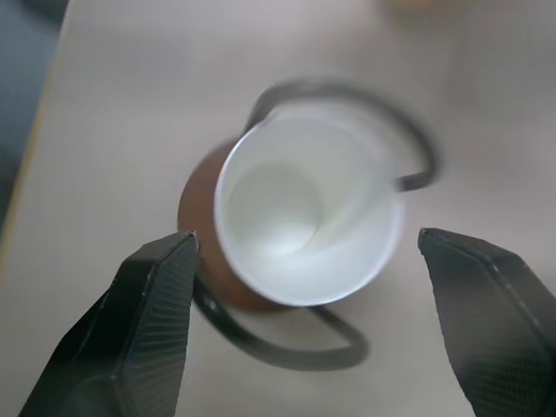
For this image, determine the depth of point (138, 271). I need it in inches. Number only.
2.9
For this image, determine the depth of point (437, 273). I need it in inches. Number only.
3.7
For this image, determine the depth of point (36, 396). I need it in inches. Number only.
2.2
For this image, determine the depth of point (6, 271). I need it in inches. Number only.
9.2
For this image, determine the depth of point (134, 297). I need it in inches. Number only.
2.7
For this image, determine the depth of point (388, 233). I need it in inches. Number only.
6.8
